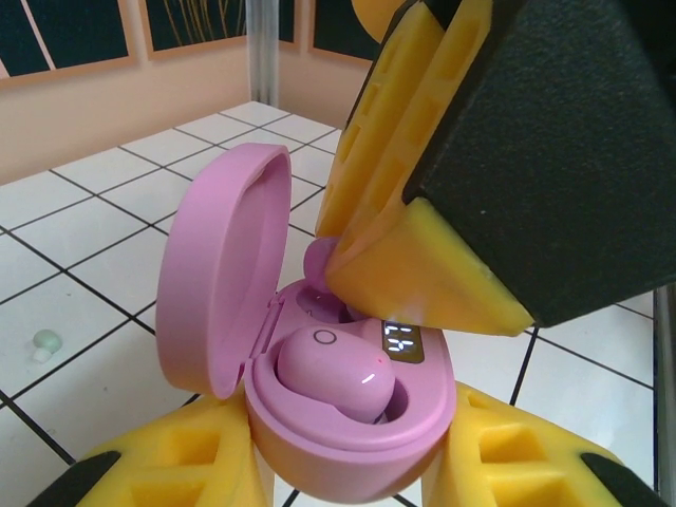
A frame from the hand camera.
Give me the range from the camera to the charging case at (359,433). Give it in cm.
Roughly 6.4 centimeters
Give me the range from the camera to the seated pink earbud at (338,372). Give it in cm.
Roughly 6.9 centimeters
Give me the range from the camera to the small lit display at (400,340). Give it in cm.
Roughly 8.7 centimeters
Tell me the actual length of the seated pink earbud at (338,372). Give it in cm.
Roughly 2.1 centimeters
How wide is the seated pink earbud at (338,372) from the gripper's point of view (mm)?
Roughly 14 millimeters
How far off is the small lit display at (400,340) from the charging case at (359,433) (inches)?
Roughly 1.1 inches
